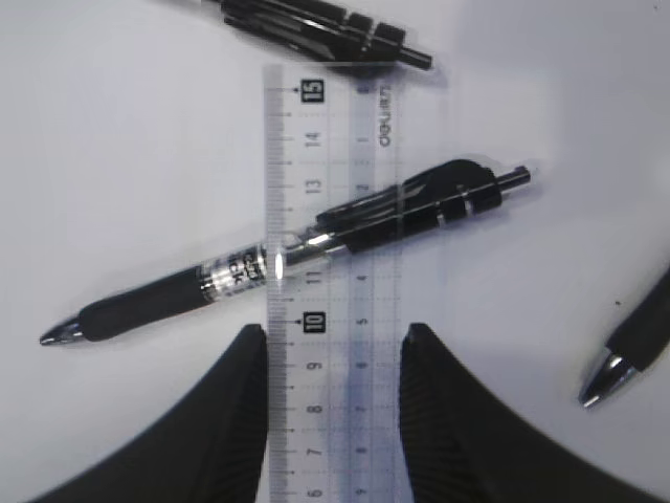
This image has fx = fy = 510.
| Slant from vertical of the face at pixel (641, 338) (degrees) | 86 |
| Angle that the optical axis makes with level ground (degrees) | 81 |
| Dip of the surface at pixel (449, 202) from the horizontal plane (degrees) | 20 |
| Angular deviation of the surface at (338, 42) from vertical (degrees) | 76 |
